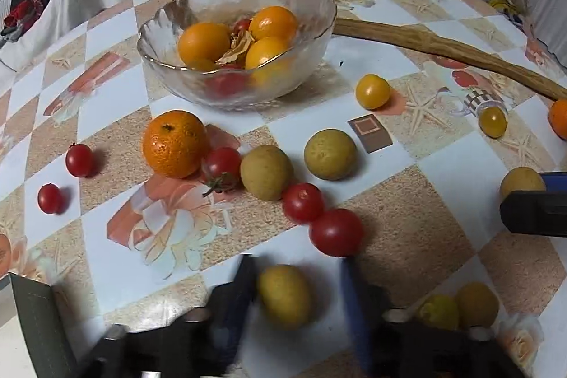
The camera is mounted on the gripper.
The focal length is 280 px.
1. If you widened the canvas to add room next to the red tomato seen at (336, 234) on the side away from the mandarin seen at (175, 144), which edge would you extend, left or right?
right
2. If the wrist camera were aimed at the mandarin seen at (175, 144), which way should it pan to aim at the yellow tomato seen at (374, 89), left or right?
right
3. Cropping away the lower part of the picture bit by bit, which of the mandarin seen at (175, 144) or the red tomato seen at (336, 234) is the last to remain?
the mandarin
